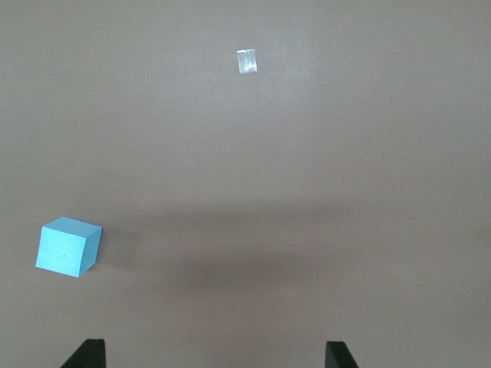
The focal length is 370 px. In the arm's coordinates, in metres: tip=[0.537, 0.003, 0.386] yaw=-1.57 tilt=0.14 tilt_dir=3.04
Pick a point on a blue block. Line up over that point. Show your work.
Blue block: at (69, 241)
Spot straight below the gripper: (237, 188)
Error right in the picture: about -0.229 m
Error up in the picture: about -0.058 m
Picture right, in the arm's axes = (cos(yaw), sin(yaw)) = (cos(-1.57), sin(-1.57)) = (0.001, -1.000)
Picture up, in the arm's axes = (-sin(yaw), cos(yaw)) = (1.000, 0.001)
Move = error right * picture right + error up * picture up = -0.229 * (0.001, -1.000) + (-0.058) * (1.000, 0.001) = (-0.058, 0.229) m
New position = tip + move = (0.537, 0.003) + (-0.058, 0.229) = (0.479, 0.232) m
Distance to move = sqrt((-0.058)^2 + 0.229^2) = 0.236 m
Lined up already (within 0.02 m)? 0.236 >= 0.02, so no
